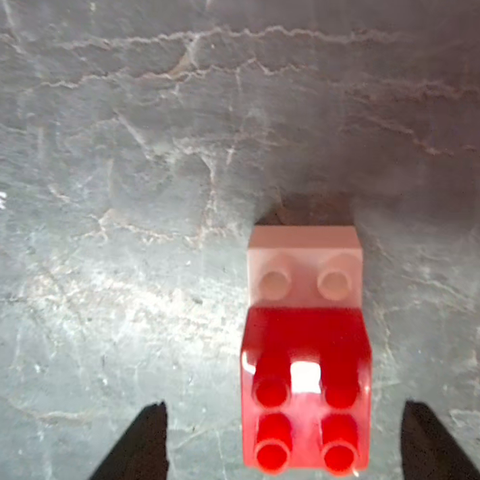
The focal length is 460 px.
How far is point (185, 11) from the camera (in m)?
0.131
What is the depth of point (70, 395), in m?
0.157
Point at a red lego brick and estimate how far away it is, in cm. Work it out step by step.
Pixel: (306, 349)
Opposite edges: (242, 390), (371, 392)
Size in the image = sqrt((371 - 242)^2 + (392 - 390)^2) = 129 px
Actual size: about 3.1 cm
Depth = focal length * actual size / size in the image = 460 * 3.1 / 129 = 11.1 cm
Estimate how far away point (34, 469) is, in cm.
16.4
